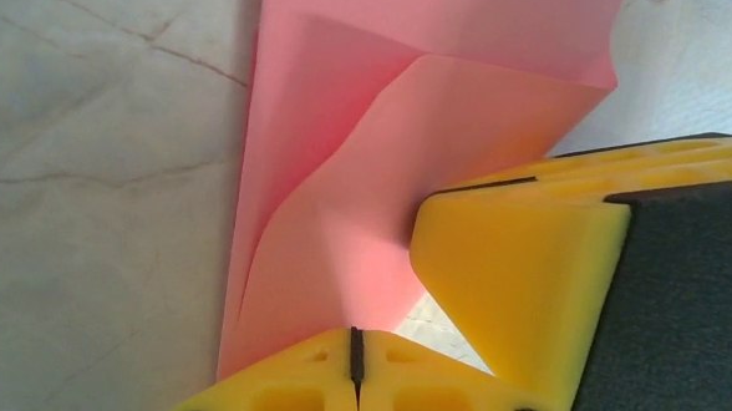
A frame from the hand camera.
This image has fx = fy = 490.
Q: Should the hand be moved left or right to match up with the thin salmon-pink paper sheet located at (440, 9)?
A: right
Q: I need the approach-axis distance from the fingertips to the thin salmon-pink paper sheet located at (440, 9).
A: approximately 16 millimetres
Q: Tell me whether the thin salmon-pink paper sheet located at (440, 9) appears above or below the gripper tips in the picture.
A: above
